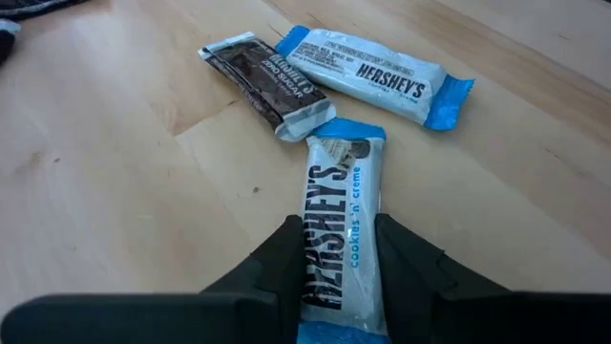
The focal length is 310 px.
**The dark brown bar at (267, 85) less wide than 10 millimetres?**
Nope

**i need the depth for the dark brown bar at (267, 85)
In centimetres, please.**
13.7 centimetres

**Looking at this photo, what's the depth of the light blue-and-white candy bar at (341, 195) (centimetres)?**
11.0 centimetres

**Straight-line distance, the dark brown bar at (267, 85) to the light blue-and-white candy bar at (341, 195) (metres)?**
0.061 metres

